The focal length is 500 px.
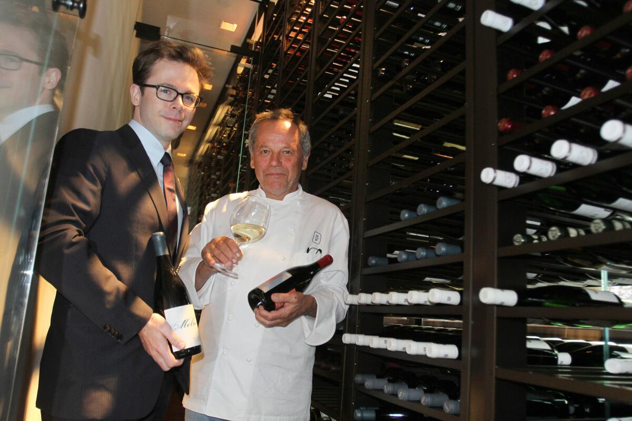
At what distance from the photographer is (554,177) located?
112cm

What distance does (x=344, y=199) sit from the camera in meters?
2.77

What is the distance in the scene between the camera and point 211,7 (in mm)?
4148

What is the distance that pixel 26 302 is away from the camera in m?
0.94

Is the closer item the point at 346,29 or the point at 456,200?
the point at 456,200

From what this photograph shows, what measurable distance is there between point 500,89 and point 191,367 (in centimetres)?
136

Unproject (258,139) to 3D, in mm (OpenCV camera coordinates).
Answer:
(-224, -278, 1936)

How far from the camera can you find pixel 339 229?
6.31ft

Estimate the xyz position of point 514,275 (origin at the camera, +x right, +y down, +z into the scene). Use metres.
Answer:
(0.51, 0.17, 1.29)

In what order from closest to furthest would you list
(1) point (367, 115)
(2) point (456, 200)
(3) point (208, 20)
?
(2) point (456, 200) < (1) point (367, 115) < (3) point (208, 20)

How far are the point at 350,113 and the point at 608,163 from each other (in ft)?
4.63

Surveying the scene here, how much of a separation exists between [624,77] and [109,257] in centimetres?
129

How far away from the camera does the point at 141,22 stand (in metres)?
4.09

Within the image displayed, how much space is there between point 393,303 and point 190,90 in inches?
37.1

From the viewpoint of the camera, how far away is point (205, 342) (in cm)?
179

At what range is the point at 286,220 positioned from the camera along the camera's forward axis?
1901mm

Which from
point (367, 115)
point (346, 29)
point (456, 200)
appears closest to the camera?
point (456, 200)

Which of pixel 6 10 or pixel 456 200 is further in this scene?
pixel 456 200

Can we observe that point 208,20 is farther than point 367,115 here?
Yes

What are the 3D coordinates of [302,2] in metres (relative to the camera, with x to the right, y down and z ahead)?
(-0.09, -1.42, 3.38)

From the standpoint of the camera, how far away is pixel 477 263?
52.8 inches

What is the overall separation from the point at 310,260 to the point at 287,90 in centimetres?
183

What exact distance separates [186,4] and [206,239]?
2.84 meters
